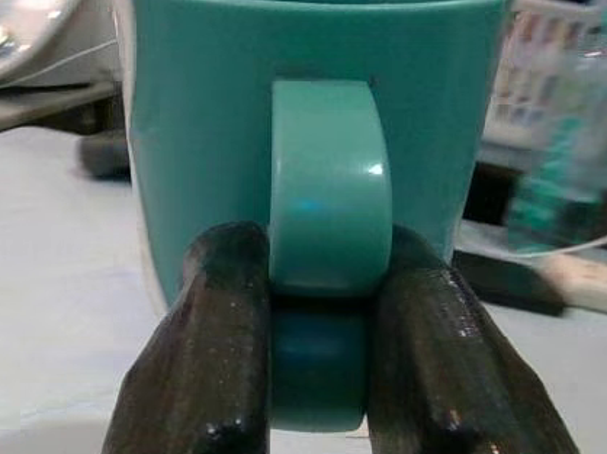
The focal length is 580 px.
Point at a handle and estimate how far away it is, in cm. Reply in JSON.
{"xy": [328, 203], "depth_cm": 7.5}
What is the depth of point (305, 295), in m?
0.08
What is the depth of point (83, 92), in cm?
86.3
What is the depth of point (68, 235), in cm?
40.3
